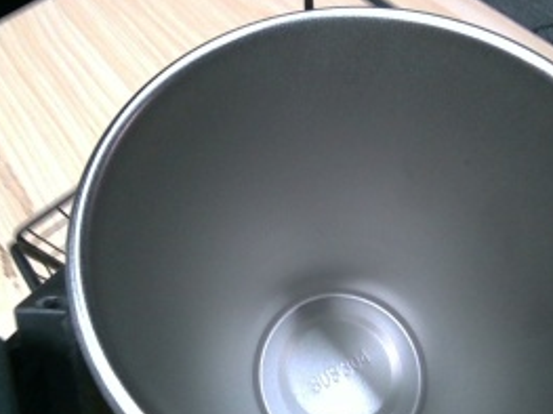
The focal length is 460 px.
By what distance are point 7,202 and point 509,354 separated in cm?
28.4

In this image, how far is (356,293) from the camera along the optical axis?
0.452 feet

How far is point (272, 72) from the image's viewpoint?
0.257 ft

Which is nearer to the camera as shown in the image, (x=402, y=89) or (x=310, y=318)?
(x=402, y=89)

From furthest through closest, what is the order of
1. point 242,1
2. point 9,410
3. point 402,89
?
point 242,1 > point 402,89 > point 9,410

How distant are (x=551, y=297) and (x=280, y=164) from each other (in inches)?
2.11

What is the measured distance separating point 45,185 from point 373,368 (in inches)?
9.19

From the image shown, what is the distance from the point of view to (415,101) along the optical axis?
0.257 ft

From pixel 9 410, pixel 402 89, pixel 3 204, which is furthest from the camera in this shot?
pixel 3 204

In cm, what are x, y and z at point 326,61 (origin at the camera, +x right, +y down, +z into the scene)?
(0.9, -2.5, 7.8)

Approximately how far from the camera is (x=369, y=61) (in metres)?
0.076

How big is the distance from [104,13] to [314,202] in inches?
12.05

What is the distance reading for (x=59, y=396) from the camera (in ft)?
0.235

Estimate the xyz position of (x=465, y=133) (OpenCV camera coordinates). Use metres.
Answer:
(0.032, -0.013, 0.076)

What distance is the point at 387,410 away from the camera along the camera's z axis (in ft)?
0.375

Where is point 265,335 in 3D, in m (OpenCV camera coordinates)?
(-0.003, 0.036, 0.128)

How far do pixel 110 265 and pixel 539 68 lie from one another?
66mm

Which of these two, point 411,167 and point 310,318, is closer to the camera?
point 411,167

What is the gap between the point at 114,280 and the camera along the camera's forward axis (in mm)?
65

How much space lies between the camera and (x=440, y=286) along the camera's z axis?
102 millimetres

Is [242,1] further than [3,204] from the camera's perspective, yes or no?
Yes

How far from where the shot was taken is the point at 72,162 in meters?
0.284

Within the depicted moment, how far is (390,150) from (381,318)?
6.2 centimetres
